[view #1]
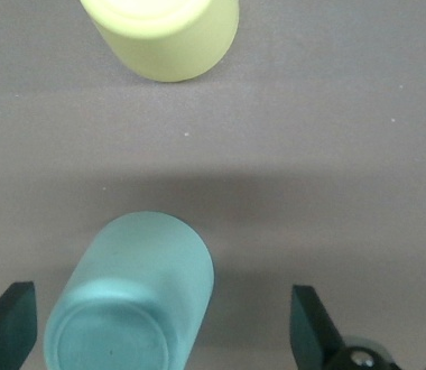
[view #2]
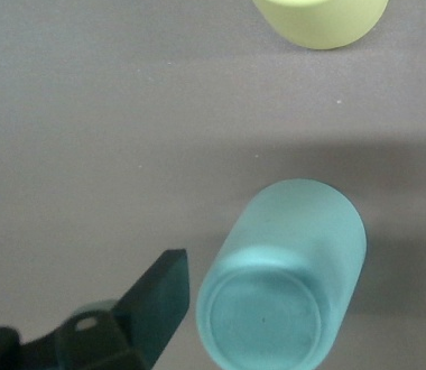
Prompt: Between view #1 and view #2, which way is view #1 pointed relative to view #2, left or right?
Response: right

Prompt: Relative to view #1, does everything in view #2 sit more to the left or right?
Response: right

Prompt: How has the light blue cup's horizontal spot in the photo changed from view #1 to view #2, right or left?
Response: right

